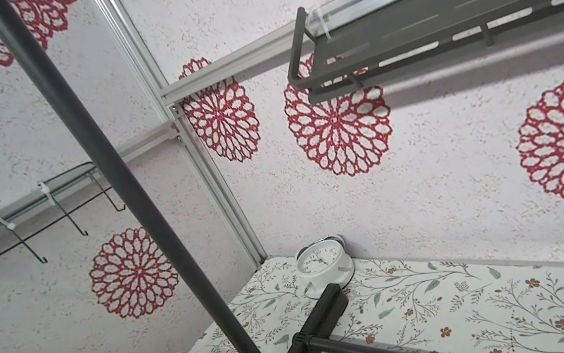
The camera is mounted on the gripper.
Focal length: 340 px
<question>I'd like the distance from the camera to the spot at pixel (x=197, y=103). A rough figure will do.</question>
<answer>about 79 cm</answer>
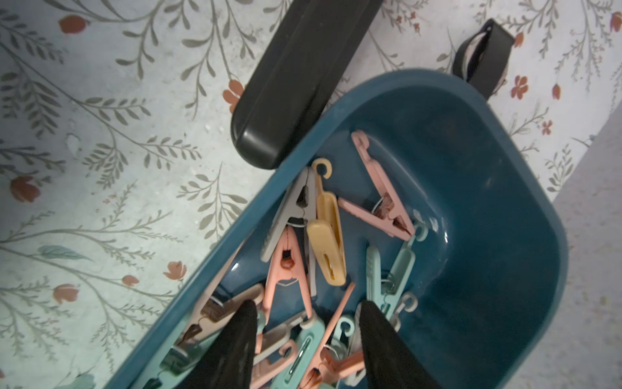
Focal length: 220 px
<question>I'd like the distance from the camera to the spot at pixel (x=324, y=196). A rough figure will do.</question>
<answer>about 13 cm</answer>
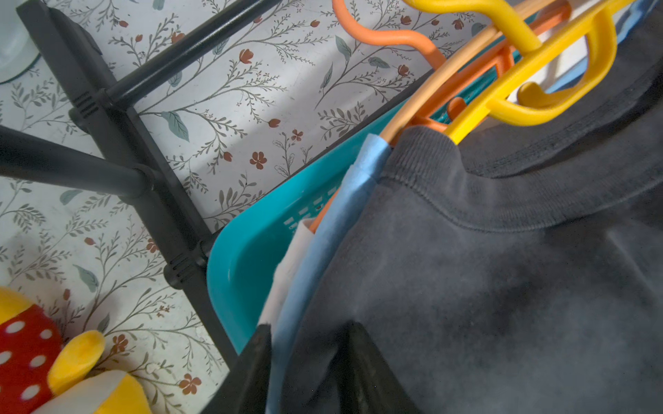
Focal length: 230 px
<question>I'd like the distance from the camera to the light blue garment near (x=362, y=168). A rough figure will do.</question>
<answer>about 9 cm</answer>
